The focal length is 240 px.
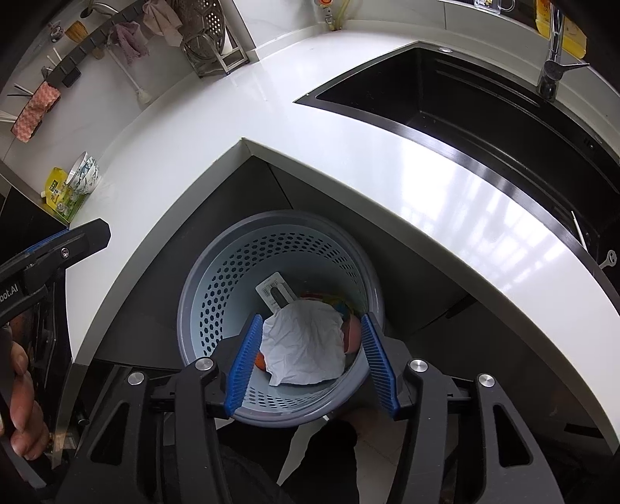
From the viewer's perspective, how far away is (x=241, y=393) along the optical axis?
0.078 meters

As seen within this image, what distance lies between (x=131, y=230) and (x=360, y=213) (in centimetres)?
32.5

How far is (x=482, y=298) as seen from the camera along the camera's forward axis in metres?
0.162

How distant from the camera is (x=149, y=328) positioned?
36.0 cm

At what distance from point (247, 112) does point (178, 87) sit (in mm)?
526

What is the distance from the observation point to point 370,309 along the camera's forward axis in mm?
227

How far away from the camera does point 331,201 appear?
1.004 feet

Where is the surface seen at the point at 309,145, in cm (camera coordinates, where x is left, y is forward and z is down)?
(0.3, 24.3, -13.2)

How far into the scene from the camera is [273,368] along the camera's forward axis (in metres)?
0.358

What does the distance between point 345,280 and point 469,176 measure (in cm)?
23.8

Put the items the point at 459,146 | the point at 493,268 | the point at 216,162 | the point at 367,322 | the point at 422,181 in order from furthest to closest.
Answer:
1. the point at 459,146
2. the point at 216,162
3. the point at 422,181
4. the point at 493,268
5. the point at 367,322

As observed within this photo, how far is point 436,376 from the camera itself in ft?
0.222

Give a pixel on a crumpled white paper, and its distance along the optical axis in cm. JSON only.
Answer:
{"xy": [304, 347], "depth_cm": 37.8}

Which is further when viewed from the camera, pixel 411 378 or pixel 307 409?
pixel 307 409

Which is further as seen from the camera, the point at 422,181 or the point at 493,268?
the point at 422,181

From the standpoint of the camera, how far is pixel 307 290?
1.503 ft

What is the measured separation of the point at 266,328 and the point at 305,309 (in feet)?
0.238

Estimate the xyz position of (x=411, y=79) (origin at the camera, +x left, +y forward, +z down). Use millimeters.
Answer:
(-234, 394, -432)

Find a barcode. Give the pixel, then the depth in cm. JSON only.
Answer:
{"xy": [273, 293], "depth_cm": 42.4}
